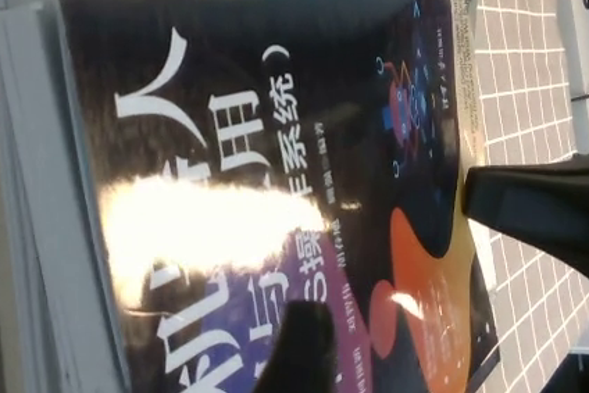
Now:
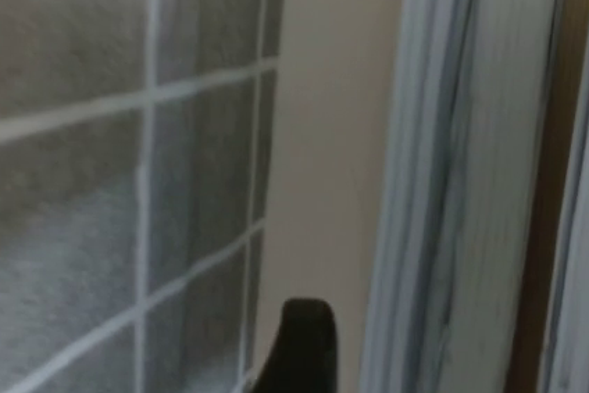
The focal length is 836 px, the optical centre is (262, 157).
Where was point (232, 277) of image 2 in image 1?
out of view
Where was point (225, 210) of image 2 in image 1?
out of view
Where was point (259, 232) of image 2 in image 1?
out of view
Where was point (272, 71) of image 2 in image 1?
out of view
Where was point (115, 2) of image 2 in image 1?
out of view
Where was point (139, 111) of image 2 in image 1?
out of view
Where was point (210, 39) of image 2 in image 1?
out of view
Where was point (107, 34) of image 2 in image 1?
out of view
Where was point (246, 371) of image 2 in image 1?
out of view
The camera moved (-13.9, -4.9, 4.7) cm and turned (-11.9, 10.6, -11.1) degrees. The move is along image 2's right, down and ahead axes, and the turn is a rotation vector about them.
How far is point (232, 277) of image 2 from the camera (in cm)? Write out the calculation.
In image 1: out of view, so can't triangulate
Estimated depth ~ 19.5 cm
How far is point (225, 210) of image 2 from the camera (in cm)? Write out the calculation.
In image 1: out of view, so can't triangulate
Estimated depth ~ 18.5 cm
